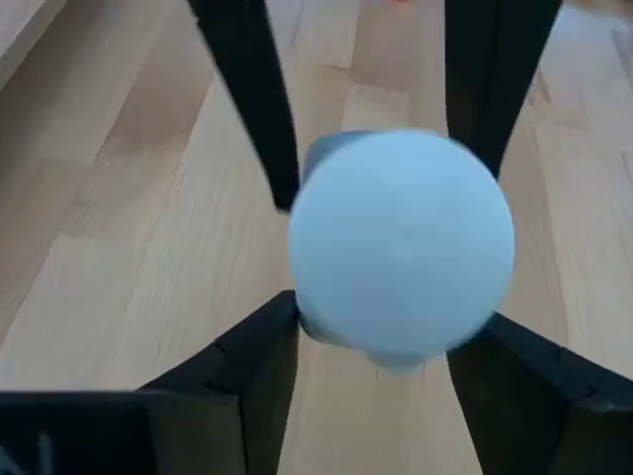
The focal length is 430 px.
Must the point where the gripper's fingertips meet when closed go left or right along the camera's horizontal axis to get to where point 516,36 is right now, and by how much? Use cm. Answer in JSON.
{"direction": "right", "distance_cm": 1.9}

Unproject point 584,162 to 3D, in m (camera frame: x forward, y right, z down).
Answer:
(0.296, 0.193, -0.053)

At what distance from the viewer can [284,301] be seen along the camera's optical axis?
0.10m

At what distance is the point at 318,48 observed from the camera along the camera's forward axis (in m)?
0.33

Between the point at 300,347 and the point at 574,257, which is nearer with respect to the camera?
the point at 300,347

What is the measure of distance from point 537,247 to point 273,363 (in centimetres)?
22.9

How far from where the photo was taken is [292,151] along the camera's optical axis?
79 millimetres

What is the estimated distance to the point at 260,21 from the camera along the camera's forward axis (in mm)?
68

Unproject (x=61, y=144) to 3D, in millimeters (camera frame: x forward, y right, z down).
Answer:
(259, -151, -55)

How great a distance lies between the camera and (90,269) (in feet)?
0.73

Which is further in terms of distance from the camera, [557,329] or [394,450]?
[557,329]

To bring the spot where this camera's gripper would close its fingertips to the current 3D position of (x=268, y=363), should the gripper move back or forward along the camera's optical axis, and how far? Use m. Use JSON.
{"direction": "back", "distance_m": 0.035}

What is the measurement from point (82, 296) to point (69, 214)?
5.1 centimetres

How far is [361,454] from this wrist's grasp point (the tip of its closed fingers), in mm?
113

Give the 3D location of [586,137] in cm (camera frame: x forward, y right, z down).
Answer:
(30.9, 20.3, -7.5)

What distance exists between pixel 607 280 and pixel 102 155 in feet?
1.02

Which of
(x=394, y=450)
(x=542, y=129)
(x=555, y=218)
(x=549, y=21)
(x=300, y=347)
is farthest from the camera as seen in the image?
(x=542, y=129)

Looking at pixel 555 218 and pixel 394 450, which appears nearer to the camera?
pixel 394 450

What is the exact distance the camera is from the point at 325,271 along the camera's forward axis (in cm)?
7.0

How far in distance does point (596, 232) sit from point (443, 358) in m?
0.14

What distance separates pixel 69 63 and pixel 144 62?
1.88 inches

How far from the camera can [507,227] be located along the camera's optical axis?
7.0cm

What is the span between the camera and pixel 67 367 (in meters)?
0.20

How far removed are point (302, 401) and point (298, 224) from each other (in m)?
0.15

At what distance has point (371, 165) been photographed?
73 mm

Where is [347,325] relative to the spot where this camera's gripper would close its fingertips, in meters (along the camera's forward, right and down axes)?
(-0.040, -0.010, -0.006)

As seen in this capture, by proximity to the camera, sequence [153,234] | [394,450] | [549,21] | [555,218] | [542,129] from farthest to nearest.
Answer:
1. [542,129]
2. [555,218]
3. [153,234]
4. [394,450]
5. [549,21]
